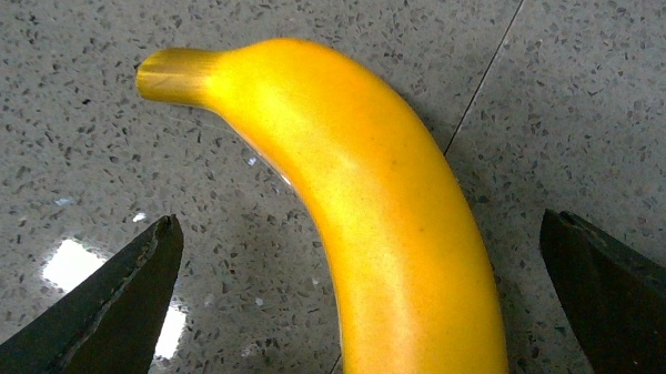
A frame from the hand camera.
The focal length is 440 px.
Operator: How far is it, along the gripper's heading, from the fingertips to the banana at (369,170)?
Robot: 0.8 cm.
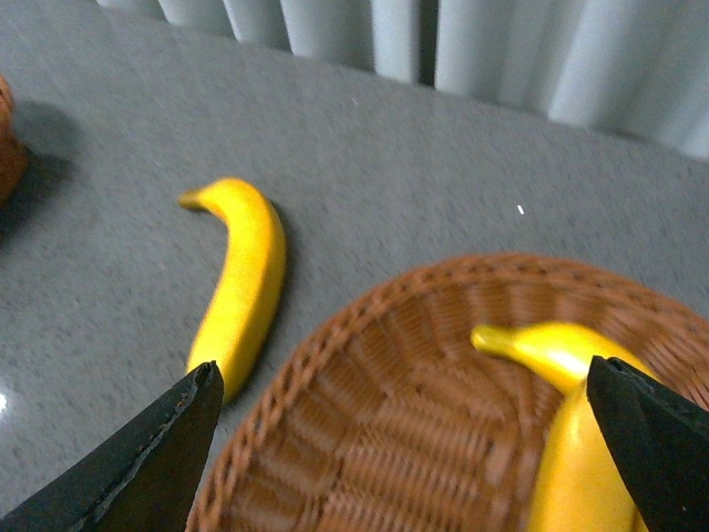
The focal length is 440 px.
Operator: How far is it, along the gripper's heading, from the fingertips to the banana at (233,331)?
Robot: 14.3 cm.
